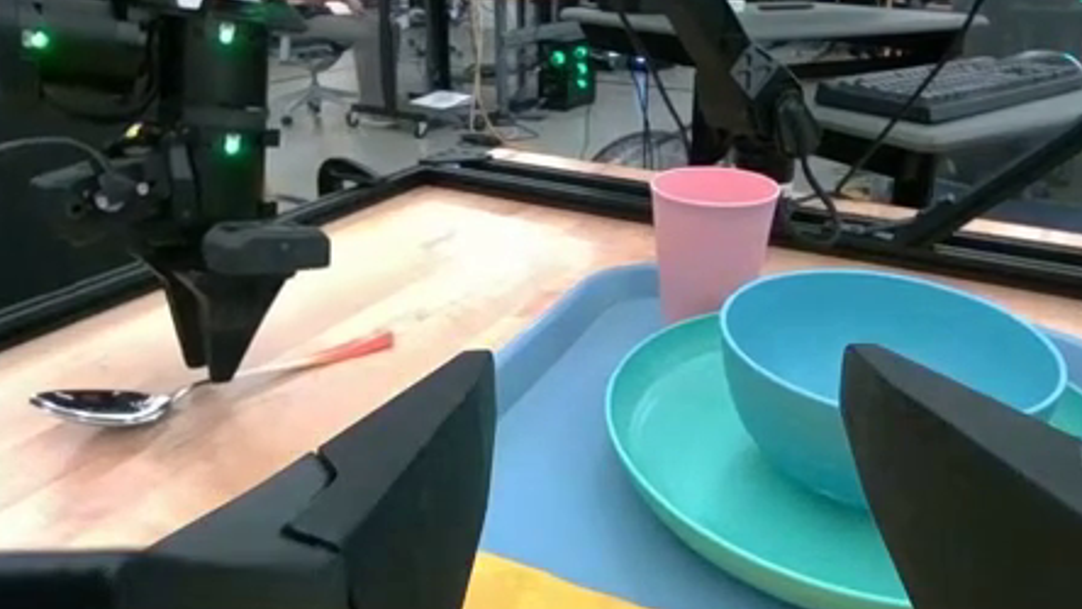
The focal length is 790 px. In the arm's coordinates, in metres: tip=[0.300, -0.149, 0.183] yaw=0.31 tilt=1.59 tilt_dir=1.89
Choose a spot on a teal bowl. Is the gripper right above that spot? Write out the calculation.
Teal bowl: pixel (795, 315)
Spot straight below the gripper: below the image
Gap right in the image ≈ 0.111 m
Gap up in the image ≈ 0.298 m
Image right, in the arm's axes = (cos(yaw), sin(yaw)) = (cos(0.31), sin(0.31)) = (0.952, 0.305)
Image up, in the arm's axes = (-sin(yaw), cos(yaw)) = (-0.305, 0.952)
Move = gap right × image right + gap up × image up = 0.111 × (0.952, 0.305) + 0.298 × (-0.305, 0.952) = (0.015, 0.318) m
Target = tip + move = (0.300, -0.149) + (0.015, 0.318) = (0.315, 0.169) m
Distance to move = √(0.015² + 0.318²) = 0.318 m
Lined up (within 0.02 m)? 0.318 ≥ 0.02, so no
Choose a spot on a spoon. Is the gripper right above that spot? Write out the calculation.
Spoon: pixel (103, 408)
Spot straight below the gripper: below the image
Gap right in the image ≈ -0.257 m
Gap up in the image ≈ 0.268 m
Image right, in the arm's axes = (cos(yaw), sin(yaw)) = (cos(0.31), sin(0.31)) = (0.952, 0.305)
Image up, in the arm's axes = (-sin(yaw), cos(yaw)) = (-0.305, 0.952)
Move = gap right × image right + gap up × image up = -0.257 × (0.952, 0.305) + 0.268 × (-0.305, 0.952) = (-0.326, 0.177) m
Target = tip + move = (0.300, -0.149) + (-0.326, 0.177) = (-0.026, 0.028) m
Distance to move = √((-0.326)² + 0.177²) = 0.371 m
Lined up (within 0.02 m)? 0.371 ≥ 0.02, so no
